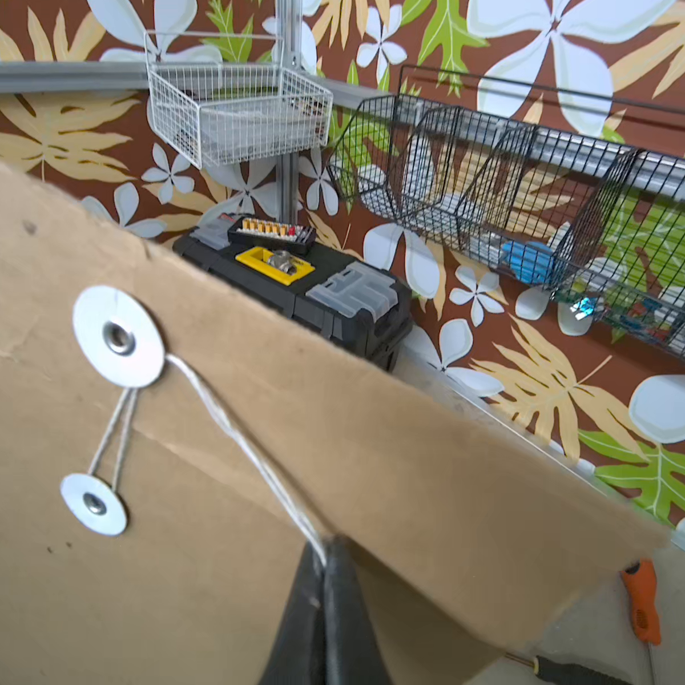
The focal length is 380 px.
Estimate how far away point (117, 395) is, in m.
0.098
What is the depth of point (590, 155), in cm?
43.3
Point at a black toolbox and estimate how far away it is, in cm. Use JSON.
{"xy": [348, 301], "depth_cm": 55.1}
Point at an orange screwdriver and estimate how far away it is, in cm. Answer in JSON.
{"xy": [641, 581], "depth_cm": 44.2}
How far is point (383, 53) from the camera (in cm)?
60.5
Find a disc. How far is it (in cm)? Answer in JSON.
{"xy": [93, 503], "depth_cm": 12.1}
